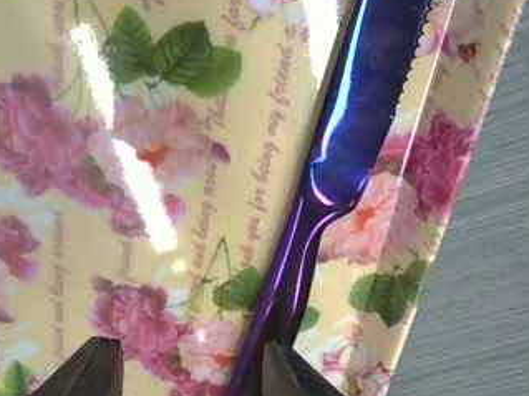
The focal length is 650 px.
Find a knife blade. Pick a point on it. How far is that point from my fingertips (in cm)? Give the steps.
Where the fingertips would meet: at (190, 352), depth ≈ 14.9 cm
Knife blade: at (375, 57), depth ≈ 16.5 cm
Forward = object depth − fingertip depth = 16.5 − 14.9 = 1.6 cm
Right of the fingertips ≈ 4.7 cm
Down from the fingertips ≈ -7.3 cm
Total distance = √(forward² + right² + down²) = √(1.6² + 4.7² + (-7.3)²) = 8.8 cm
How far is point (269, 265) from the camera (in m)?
0.205
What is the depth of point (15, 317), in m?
0.218
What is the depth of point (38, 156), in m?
0.184
